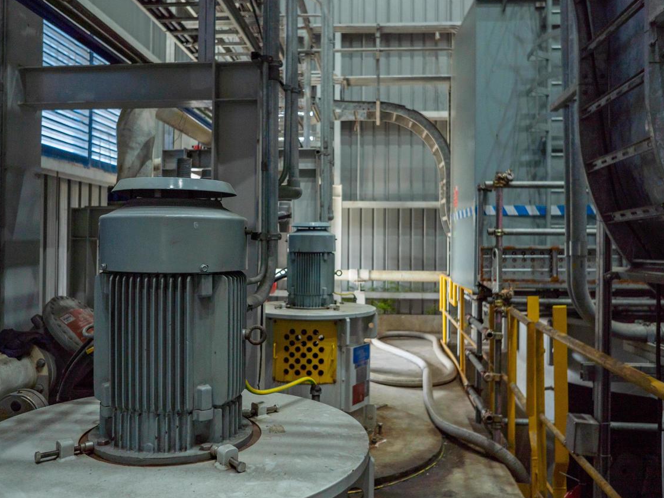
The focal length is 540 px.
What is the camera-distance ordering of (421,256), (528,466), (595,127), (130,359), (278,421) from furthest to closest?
(421,256) > (528,466) > (595,127) > (278,421) > (130,359)

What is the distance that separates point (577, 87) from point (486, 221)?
4095 mm

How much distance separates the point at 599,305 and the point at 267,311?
241cm

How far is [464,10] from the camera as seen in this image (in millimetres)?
11941

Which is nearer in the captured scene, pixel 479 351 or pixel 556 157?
pixel 479 351

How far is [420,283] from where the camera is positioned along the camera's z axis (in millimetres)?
11492

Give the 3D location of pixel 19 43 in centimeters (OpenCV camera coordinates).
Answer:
(-206, -135, 355)

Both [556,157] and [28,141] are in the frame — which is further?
[556,157]

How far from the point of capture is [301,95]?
1040cm

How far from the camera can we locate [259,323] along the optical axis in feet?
12.7

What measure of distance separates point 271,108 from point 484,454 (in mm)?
3111

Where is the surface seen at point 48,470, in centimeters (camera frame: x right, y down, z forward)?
(-72, 57, 139)

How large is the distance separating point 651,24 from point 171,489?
2333 mm

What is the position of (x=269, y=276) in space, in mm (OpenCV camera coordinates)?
(-394, 175, 3415)

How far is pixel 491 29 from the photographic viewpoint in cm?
699

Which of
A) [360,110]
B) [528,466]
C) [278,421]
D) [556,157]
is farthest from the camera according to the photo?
[360,110]

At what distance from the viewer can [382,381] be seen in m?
6.48

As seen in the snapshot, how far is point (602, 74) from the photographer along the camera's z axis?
2.88m

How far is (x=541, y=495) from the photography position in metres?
3.23

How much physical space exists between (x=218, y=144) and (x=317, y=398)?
1.93m

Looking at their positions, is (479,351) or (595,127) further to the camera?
(479,351)

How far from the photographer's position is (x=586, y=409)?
5670mm

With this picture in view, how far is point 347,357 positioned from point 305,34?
599cm
